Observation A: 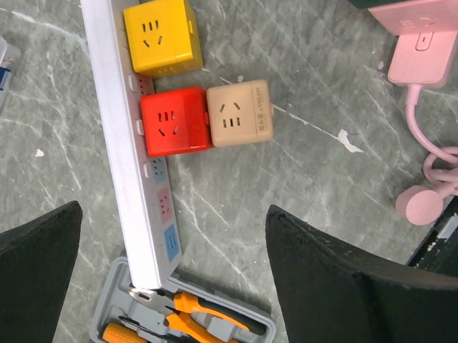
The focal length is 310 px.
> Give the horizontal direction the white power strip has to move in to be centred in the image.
Right.
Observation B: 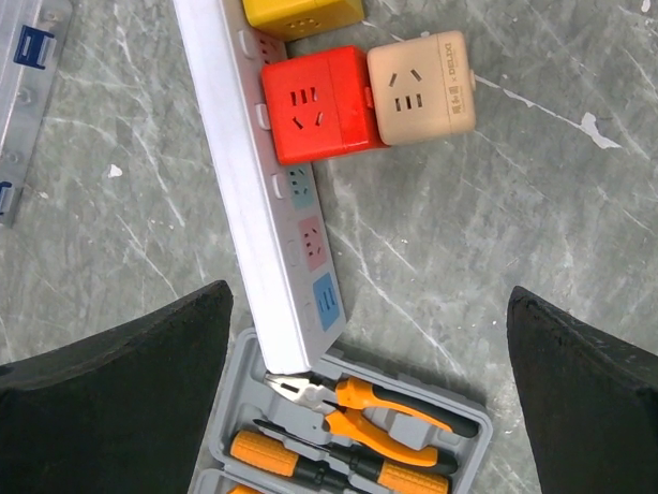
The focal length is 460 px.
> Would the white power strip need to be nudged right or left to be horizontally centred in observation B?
Right.
